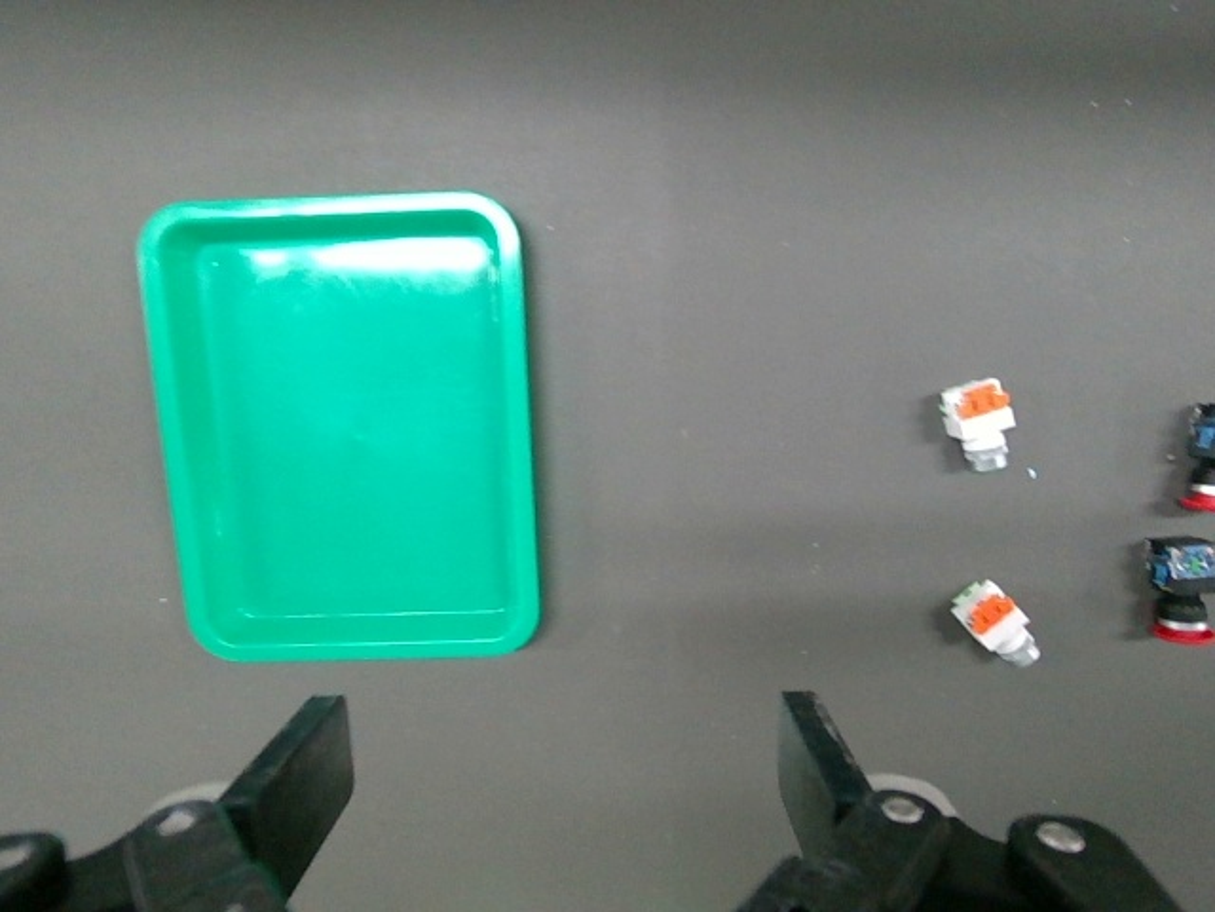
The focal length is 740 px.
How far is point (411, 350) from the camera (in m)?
0.539
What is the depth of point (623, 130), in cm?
51.2
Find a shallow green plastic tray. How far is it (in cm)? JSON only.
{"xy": [338, 341], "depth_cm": 53.9}
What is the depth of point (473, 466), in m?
0.553
